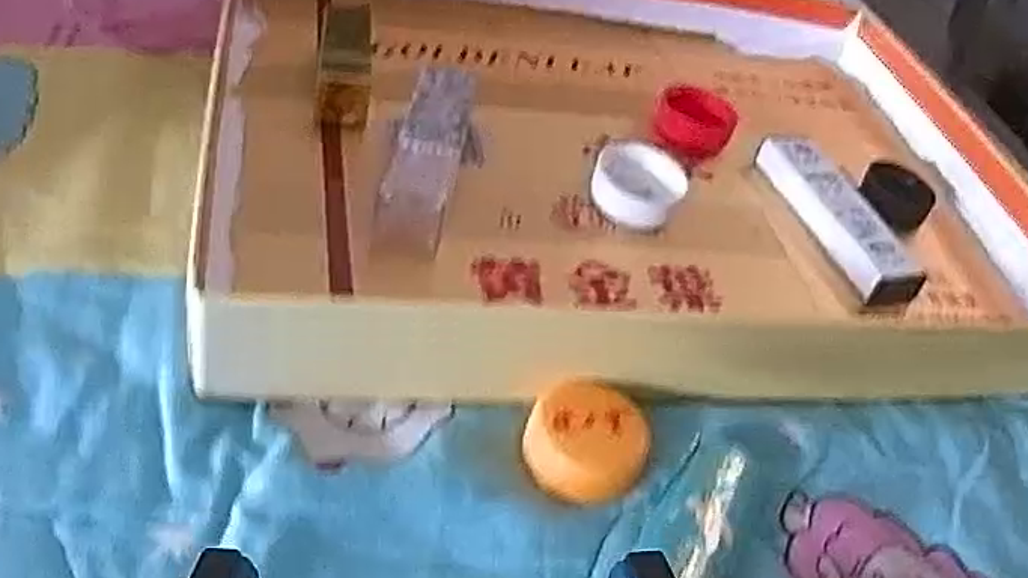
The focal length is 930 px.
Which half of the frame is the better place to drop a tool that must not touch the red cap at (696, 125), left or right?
left
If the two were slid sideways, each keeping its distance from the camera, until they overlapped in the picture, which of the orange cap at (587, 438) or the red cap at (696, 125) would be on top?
the orange cap
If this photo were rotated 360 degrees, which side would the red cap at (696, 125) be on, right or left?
right
